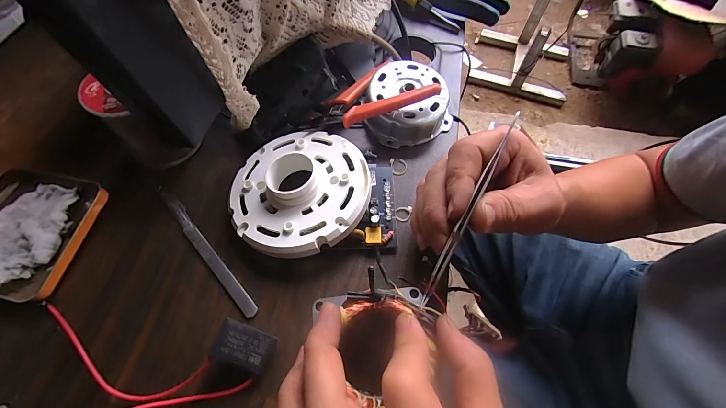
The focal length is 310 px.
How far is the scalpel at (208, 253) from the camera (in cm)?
24.5
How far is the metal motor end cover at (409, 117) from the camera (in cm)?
29.5
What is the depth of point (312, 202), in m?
0.24
